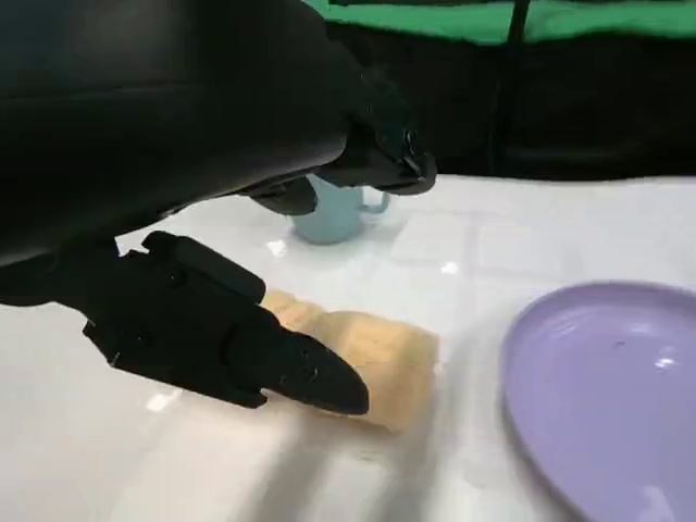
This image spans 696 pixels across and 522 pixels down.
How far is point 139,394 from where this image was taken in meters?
0.291

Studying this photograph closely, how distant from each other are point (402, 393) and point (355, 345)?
0.038 metres

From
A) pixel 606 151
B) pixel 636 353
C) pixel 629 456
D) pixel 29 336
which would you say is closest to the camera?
pixel 629 456

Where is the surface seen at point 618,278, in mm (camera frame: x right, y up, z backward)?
(222, -14, -356)

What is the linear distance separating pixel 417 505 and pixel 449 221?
0.946ft

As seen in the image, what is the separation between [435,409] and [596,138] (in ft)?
2.299

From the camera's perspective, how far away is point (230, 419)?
271 millimetres

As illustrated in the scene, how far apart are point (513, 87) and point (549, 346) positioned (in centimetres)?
63.2

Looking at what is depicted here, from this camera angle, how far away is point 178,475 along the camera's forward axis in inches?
9.54

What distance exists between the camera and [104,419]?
0.276 m

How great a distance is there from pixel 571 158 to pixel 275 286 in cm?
67.1

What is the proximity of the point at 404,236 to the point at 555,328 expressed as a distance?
0.171 meters

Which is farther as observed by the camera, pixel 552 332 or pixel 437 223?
pixel 437 223

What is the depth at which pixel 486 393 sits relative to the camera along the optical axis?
27.5cm

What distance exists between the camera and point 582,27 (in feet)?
2.314

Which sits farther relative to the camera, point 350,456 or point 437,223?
point 437,223

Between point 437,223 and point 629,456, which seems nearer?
point 629,456

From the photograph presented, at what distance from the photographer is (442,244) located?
412 mm

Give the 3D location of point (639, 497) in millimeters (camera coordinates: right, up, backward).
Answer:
(144, -118, -212)

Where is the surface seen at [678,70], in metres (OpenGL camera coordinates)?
(0.508, 0.303, -0.663)

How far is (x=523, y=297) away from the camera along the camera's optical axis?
34.5cm

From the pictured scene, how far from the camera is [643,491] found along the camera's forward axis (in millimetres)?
215

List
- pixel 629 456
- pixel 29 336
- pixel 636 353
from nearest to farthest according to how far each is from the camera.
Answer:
pixel 629 456
pixel 636 353
pixel 29 336
